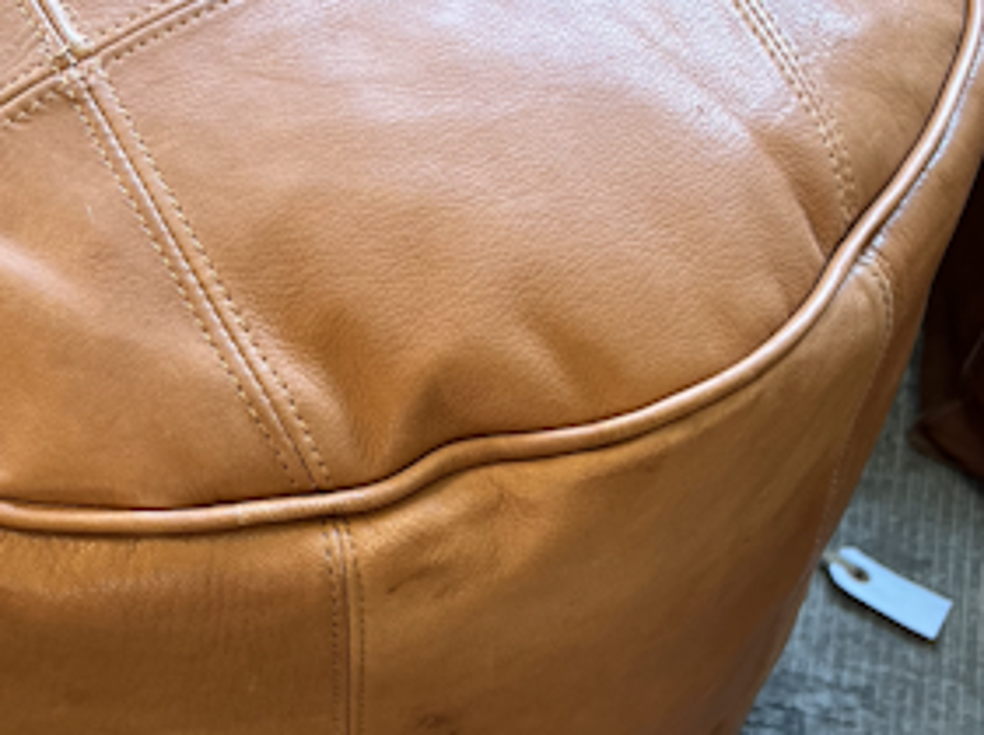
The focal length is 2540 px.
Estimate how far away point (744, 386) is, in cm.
61.0
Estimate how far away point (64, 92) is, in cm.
63.1
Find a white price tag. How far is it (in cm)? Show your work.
Location: (891, 593)
Edges: (831, 558), (943, 621)
Apparent size = √((943 - 831)² + (621 - 558)²) = 129 px
Actual size ≈ 4.7 cm
Depth = focal length · actual size / apparent size = 2540 · 4.7 / 129 = 92.5 cm
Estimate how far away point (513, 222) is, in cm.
61.3
